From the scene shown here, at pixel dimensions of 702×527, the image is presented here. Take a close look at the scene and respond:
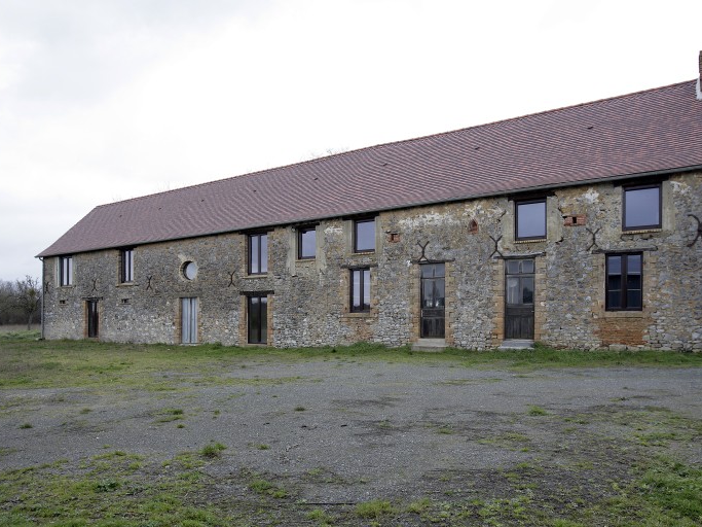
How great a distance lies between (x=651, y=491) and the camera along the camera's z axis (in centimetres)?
416

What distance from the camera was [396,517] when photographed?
382cm

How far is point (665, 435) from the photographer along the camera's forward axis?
5.75 meters

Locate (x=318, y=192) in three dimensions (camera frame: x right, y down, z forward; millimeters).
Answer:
(-1291, -2776, 21284)

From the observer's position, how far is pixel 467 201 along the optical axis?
16.4 metres

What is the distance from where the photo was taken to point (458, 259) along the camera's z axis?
16493mm

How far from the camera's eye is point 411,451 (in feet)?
17.9

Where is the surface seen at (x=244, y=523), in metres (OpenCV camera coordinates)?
(-0.75, 1.82, 3.79)

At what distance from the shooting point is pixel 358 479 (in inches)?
183

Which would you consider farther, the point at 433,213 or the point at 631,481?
the point at 433,213

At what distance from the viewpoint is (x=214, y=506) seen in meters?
4.10

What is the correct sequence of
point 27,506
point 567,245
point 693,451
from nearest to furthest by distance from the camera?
1. point 27,506
2. point 693,451
3. point 567,245

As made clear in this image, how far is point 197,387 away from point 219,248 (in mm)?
12400

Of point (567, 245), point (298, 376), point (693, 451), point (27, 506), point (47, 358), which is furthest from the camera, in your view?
point (47, 358)

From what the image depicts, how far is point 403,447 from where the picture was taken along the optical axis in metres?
5.63

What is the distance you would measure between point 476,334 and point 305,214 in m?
7.68

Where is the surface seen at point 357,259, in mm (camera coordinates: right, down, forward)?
(216, -124, 18468)

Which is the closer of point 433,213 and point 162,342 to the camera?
point 433,213

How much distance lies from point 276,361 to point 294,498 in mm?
11688

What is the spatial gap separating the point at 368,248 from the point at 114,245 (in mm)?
14353

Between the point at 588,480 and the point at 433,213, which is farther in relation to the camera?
the point at 433,213

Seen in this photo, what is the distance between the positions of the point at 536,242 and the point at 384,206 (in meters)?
5.03

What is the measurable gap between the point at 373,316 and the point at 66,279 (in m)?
20.1
